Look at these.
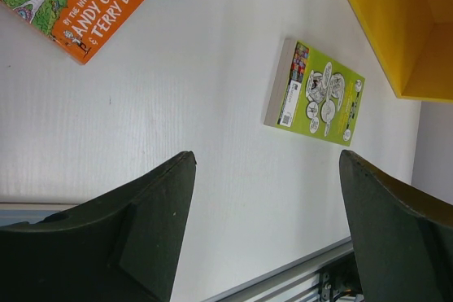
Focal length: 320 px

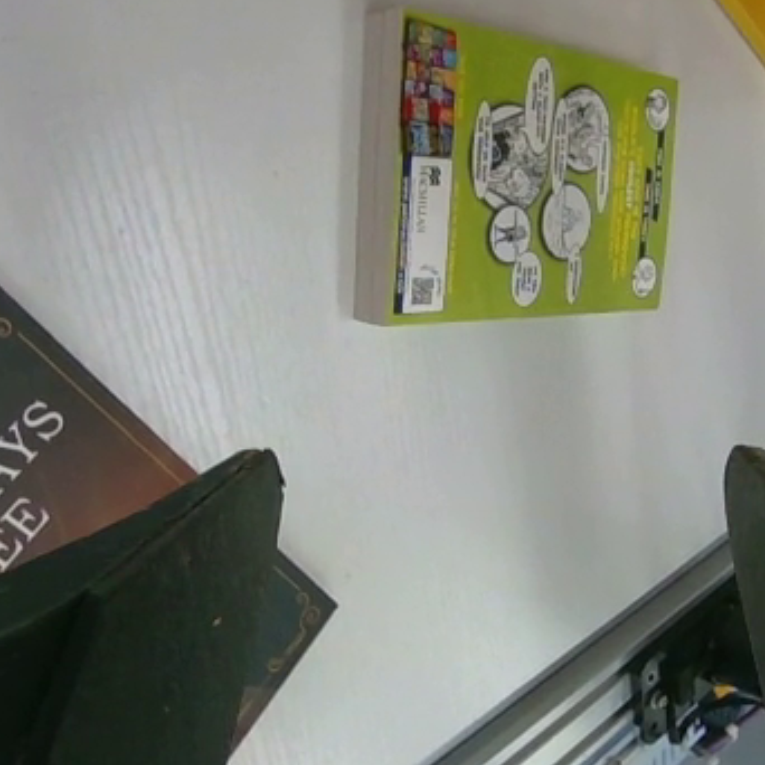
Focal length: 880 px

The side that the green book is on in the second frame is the right.
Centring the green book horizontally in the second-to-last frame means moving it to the left.
